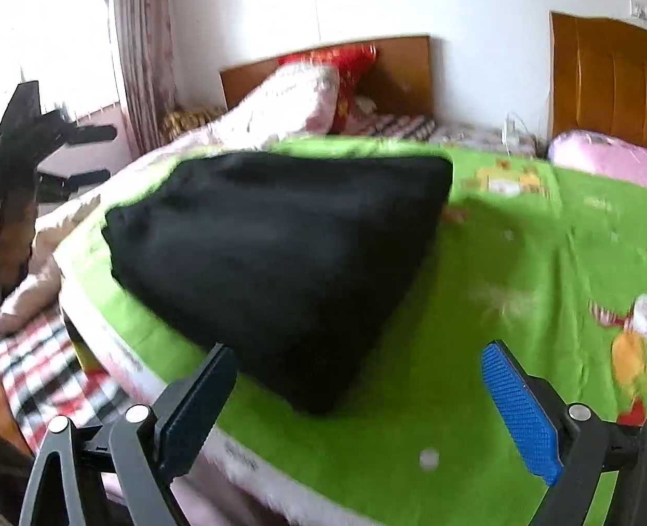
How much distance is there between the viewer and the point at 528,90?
3.789ft

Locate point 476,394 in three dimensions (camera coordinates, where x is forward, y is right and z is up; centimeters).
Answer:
(16.9, 9.3, -8.2)

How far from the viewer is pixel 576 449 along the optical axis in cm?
4.6

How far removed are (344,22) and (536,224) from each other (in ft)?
5.58

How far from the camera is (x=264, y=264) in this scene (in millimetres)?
208

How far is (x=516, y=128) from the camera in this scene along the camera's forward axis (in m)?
1.22

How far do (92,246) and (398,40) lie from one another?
158.8 cm

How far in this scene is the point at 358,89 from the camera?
61.64 inches

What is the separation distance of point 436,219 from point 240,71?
2142 millimetres

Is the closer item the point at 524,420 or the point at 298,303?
the point at 524,420

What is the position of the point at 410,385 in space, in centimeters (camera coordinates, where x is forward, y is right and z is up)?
(18.6, 5.3, -7.8)

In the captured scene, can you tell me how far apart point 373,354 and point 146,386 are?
0.594 feet

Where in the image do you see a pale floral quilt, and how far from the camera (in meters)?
[285, 102], 1.333 meters

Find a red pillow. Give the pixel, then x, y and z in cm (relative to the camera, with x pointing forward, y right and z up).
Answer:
[342, 61], at (136.2, 6.8, 99.6)

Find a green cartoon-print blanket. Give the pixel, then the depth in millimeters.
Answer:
(540, 279), 236 millimeters

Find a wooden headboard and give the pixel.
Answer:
(639, 81)

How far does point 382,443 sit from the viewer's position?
0.16m

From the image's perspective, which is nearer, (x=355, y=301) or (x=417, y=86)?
(x=355, y=301)

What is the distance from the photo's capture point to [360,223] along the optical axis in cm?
23.2

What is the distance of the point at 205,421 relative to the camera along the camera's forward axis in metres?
0.08

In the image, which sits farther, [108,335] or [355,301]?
[108,335]
